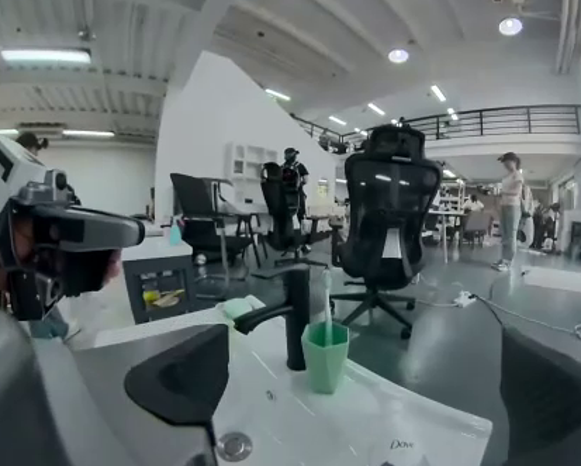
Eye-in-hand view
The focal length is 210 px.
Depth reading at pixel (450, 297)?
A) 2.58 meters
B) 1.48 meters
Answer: B
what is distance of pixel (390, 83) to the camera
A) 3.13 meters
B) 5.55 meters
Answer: B
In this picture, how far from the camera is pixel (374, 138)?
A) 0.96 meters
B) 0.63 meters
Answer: A
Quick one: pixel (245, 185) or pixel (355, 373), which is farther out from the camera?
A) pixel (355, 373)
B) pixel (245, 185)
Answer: B
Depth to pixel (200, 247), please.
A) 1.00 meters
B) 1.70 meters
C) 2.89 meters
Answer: B
